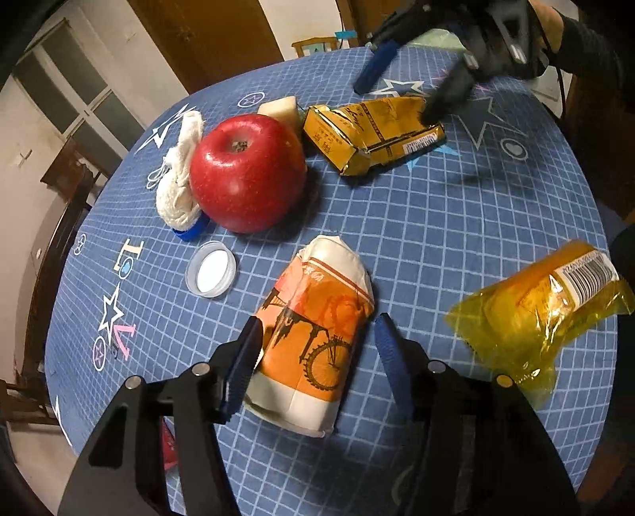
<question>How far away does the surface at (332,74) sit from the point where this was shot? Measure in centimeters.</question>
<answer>25.6 cm.</answer>
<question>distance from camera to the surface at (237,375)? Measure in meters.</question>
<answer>0.077 m.</answer>
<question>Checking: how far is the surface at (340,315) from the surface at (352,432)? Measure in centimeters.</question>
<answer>6.5 cm.</answer>
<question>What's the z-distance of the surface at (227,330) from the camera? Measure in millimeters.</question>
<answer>147 mm.</answer>
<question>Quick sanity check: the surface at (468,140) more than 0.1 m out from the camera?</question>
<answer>Yes.</answer>
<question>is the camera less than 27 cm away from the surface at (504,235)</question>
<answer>Yes.</answer>
